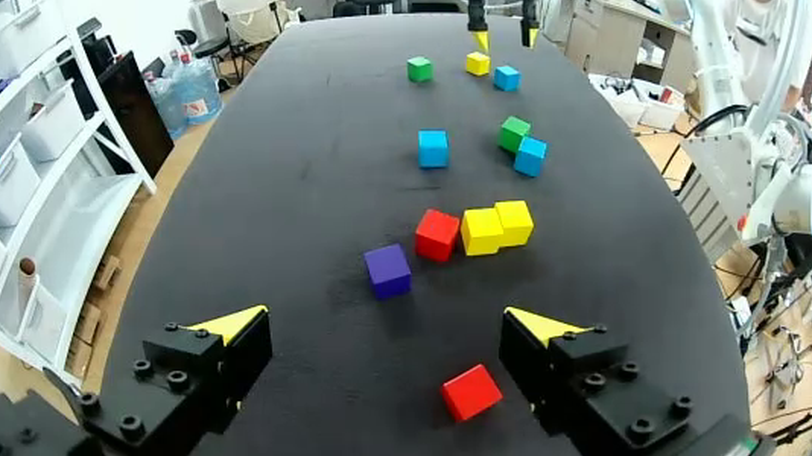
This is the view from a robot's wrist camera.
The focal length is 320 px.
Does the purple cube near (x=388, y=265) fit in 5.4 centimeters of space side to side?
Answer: Yes.
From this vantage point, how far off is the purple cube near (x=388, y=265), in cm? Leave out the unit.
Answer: 24.8
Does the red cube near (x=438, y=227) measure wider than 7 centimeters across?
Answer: No.
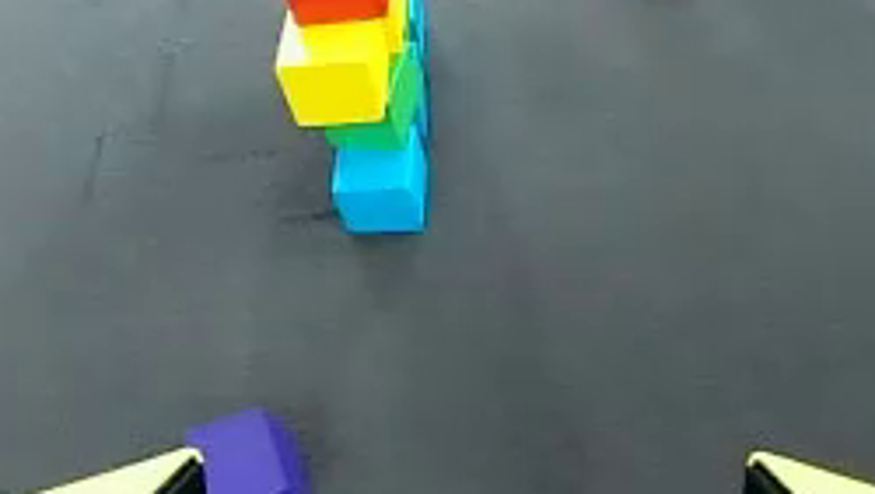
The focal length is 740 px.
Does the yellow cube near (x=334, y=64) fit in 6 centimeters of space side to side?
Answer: Yes.
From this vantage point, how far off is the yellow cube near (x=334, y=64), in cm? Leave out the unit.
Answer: 22.3
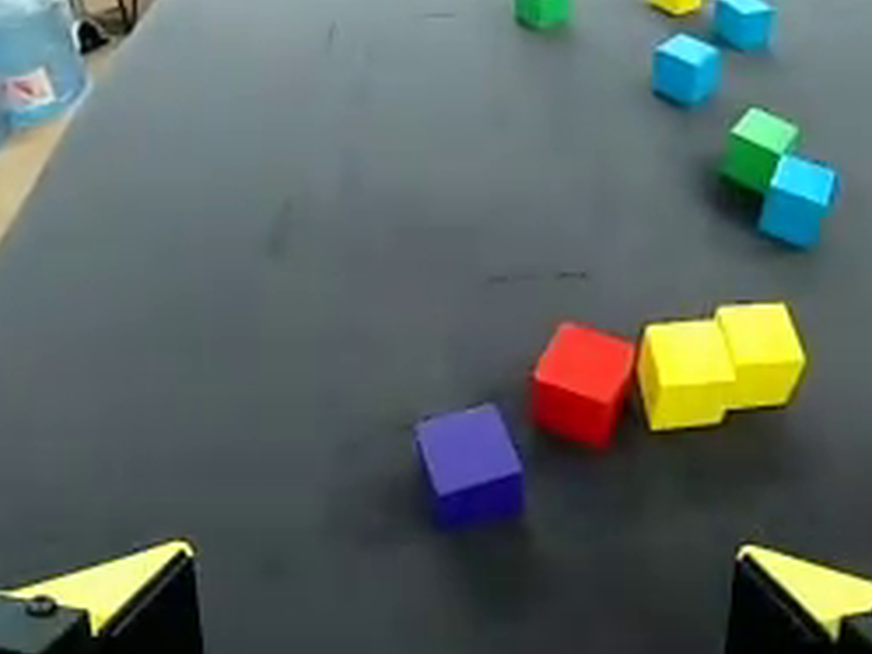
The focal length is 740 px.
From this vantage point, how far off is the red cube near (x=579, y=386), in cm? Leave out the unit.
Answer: 26.3
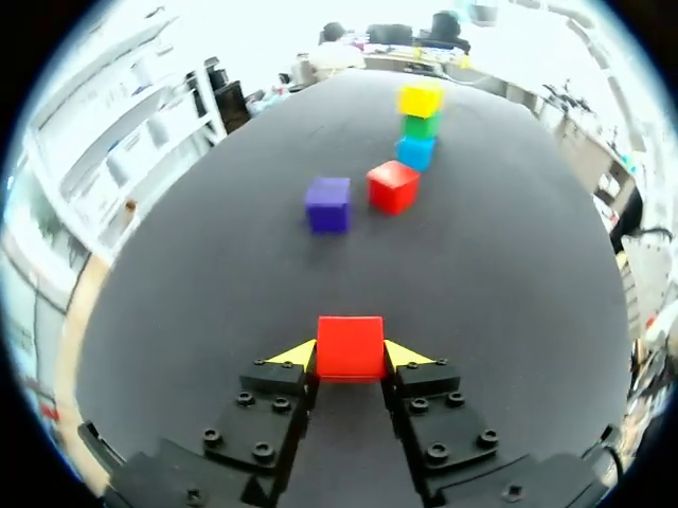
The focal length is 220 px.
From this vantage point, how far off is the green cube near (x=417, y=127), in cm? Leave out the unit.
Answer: 19.0
